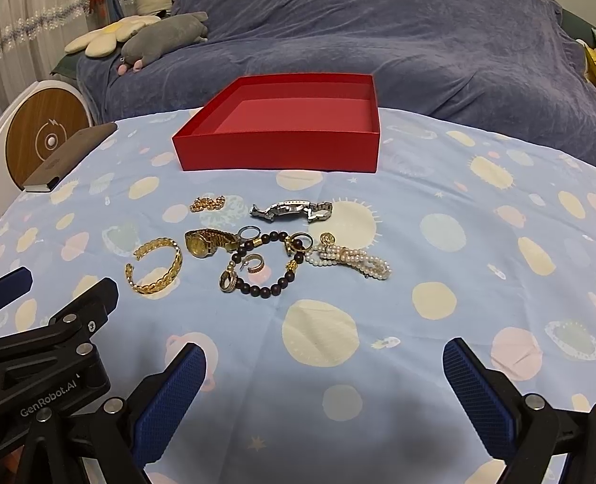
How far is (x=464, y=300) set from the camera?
7.71 inches

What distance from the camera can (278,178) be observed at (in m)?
0.314

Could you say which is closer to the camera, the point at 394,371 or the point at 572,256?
the point at 394,371

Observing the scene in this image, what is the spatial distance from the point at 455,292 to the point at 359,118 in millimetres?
310

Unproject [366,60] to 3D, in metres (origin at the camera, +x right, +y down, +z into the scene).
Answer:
(0.192, -0.547, 0.733)

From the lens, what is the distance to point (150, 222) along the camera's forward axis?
285mm

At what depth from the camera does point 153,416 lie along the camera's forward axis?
0.215ft

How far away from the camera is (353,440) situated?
0.459ft

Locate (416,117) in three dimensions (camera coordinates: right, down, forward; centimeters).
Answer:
(18.4, -20.2, 40.8)

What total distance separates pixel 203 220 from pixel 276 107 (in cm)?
27.6

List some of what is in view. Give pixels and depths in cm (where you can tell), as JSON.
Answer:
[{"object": "gold watch", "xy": [208, 241], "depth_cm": 24.4}, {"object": "dark bead bracelet", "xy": [265, 264]}, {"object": "pearl strand", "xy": [355, 260]}, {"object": "silver watch", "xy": [293, 210], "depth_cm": 26.0}, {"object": "empty red box", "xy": [279, 158], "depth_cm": 31.6}, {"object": "gold cuff bracelet", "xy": [156, 267]}]

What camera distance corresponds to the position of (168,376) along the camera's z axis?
81 millimetres

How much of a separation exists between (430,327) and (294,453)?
125 millimetres

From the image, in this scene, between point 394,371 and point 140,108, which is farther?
point 140,108

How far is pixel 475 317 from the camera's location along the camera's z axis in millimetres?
184

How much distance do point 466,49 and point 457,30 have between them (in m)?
0.136

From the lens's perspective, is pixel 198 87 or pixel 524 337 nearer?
pixel 524 337

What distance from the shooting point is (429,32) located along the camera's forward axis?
0.859 meters
